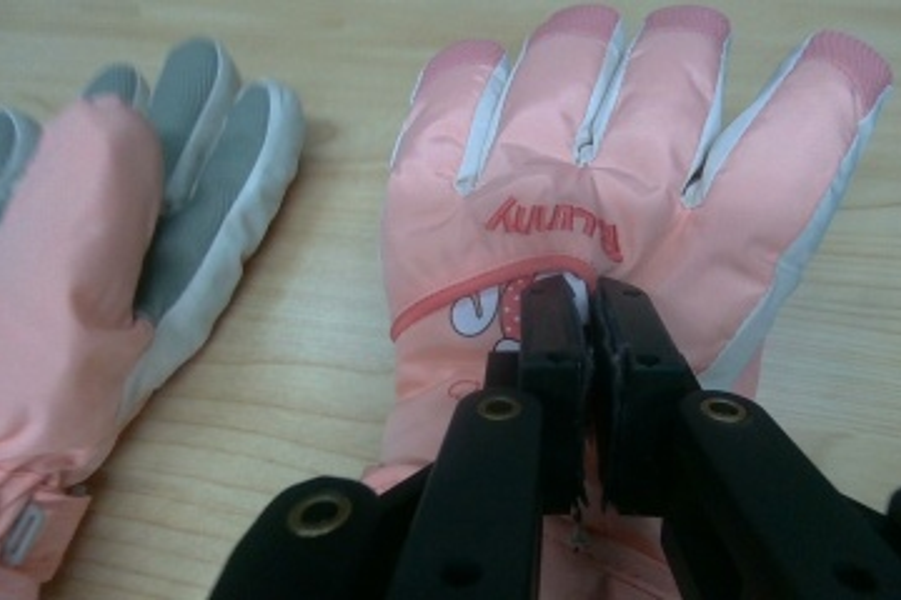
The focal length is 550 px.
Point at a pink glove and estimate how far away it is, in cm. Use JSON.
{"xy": [571, 168], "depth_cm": 13.6}
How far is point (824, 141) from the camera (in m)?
0.125
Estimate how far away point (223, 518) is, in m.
0.151
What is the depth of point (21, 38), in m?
0.241
